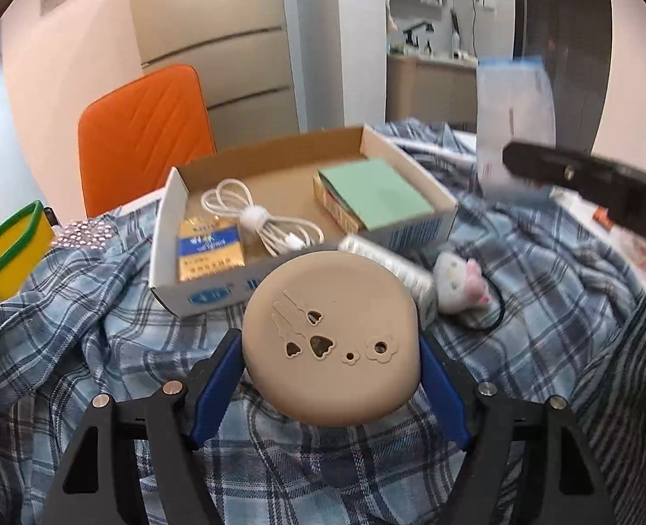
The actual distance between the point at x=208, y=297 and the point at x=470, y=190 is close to 280 mm.
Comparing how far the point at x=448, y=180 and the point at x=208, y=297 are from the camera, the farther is the point at x=448, y=180.
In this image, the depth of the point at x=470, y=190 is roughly 265 mm.
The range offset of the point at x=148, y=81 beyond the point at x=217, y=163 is 86 mm.
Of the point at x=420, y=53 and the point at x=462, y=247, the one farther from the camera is the point at x=420, y=53.
